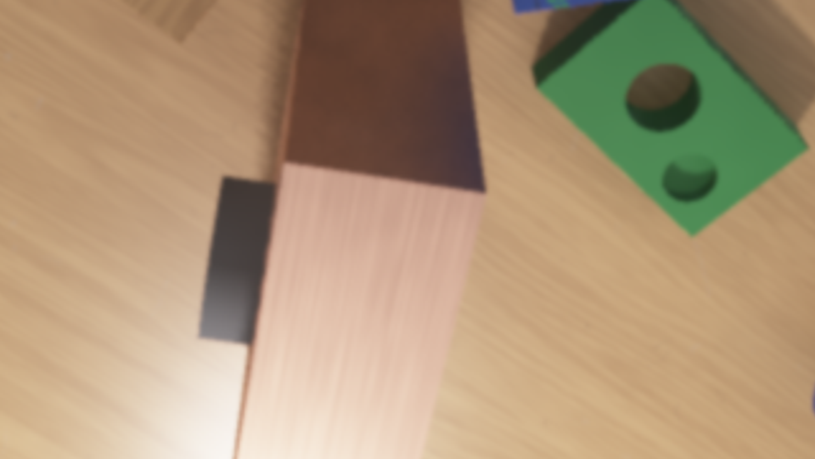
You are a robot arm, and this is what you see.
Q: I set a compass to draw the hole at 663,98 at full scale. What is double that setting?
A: 2.8 cm
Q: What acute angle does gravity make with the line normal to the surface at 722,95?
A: 0 degrees
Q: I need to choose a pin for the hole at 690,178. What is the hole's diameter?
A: 2.1 cm
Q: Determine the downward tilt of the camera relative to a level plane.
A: 59 degrees
